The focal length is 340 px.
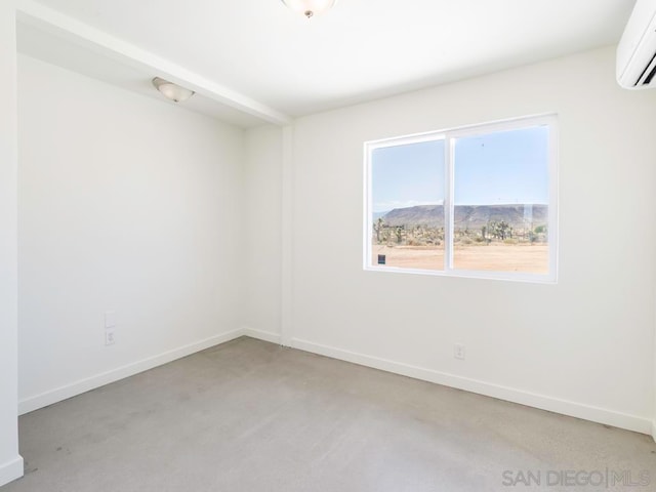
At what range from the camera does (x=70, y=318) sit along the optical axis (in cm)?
265

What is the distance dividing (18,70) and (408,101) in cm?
294

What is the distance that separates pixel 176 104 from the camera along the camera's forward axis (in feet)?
11.0

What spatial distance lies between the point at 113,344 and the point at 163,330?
0.47 m

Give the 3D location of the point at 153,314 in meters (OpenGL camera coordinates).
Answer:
(-1.68, -0.66, -3.25)

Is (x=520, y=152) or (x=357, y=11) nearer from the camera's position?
(x=357, y=11)

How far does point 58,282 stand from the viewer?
259 centimetres

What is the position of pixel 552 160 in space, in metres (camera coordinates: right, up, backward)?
(1.65, 0.63, -2.46)

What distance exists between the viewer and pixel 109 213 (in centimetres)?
289

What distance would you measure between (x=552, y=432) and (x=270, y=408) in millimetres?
1906

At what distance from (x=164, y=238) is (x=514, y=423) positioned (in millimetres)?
3318

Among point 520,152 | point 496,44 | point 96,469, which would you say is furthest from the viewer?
point 520,152

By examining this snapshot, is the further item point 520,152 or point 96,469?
point 520,152

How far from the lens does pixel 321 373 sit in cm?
309

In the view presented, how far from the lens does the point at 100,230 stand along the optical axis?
9.30 feet

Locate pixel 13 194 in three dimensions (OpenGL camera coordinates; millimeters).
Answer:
(-1629, 268, -1747)

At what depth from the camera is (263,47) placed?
7.47 feet

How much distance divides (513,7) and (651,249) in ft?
5.59

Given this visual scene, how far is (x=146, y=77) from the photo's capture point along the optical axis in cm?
274

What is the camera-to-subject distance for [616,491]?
1701 millimetres

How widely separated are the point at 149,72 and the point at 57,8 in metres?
0.60

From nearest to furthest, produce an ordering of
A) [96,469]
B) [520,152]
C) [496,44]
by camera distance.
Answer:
[96,469], [496,44], [520,152]
